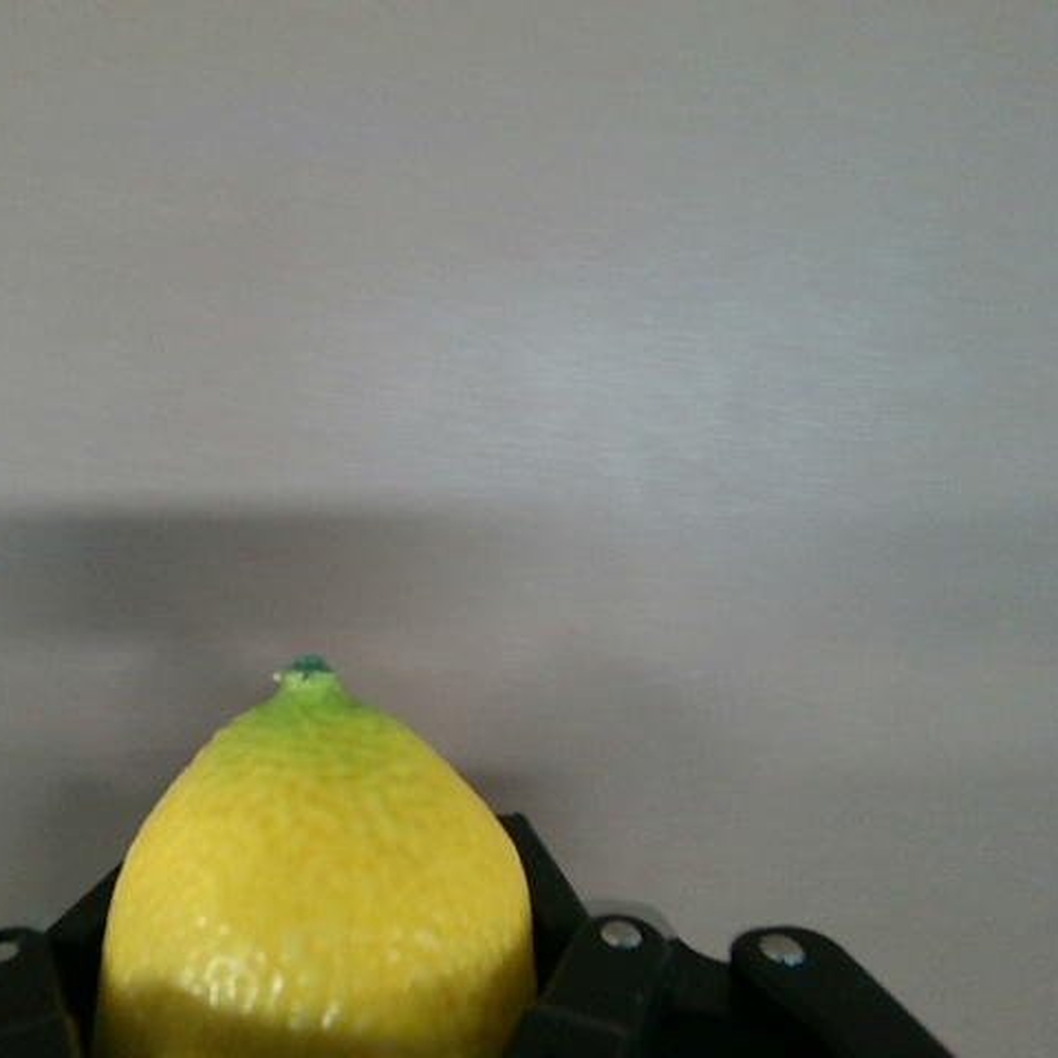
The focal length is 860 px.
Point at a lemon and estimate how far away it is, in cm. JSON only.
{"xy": [320, 898], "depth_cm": 9.6}
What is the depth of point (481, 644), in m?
0.197
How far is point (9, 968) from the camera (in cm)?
10.2
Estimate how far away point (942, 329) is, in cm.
18.9
